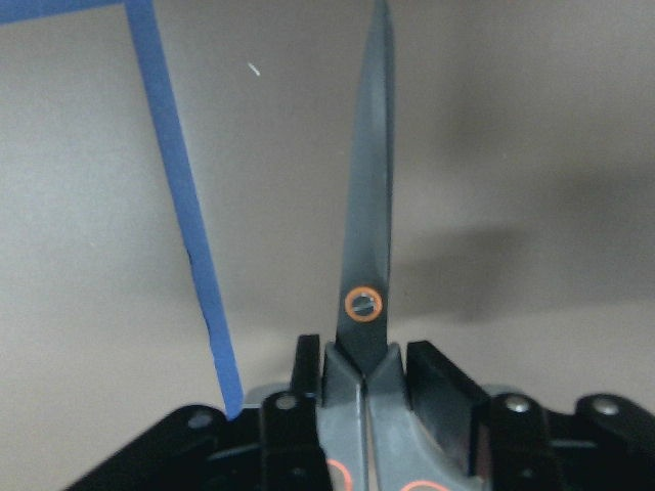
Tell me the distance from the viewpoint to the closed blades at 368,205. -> Depth: 5.2 inches.
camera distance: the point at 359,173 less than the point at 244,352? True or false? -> True
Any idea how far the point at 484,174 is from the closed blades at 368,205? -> They're about 1.8 inches apart.
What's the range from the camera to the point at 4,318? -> The point at 4,318 sits about 7.6 inches away.
